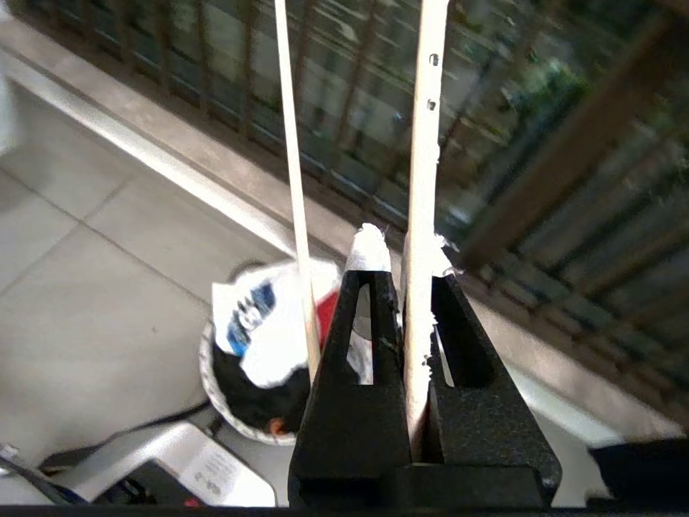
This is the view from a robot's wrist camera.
Q1. Need the farther of pixel (178, 368) and pixel (34, 101) from the camera. Reply in plain English.
A1. Farther: pixel (34, 101)

Q2. Where in the image do you see a laundry basket, and how far from the camera (in cm)?
A2. (214, 388), 99.3 cm

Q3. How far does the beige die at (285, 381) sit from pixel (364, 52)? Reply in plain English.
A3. I can't spot any beige die.

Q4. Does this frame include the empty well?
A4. No.

Q5. Please give distance of pixel (542, 205) from pixel (484, 189). Reply in plain English.
A5. ~12.8 cm

